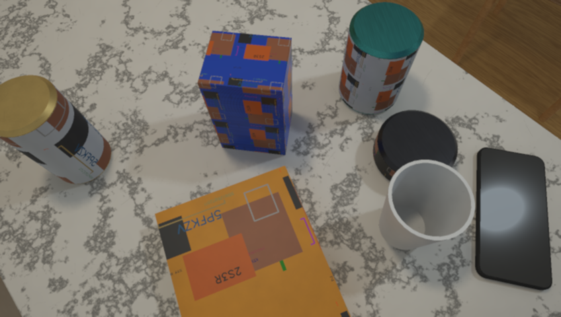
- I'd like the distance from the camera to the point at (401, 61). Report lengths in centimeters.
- Looks like 37.4 cm.
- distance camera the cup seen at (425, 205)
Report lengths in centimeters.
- Around 38.9 cm.
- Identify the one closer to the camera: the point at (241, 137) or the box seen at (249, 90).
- It looks like the box seen at (249, 90) is nearer.
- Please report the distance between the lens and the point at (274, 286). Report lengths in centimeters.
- It's 35.5 cm away.
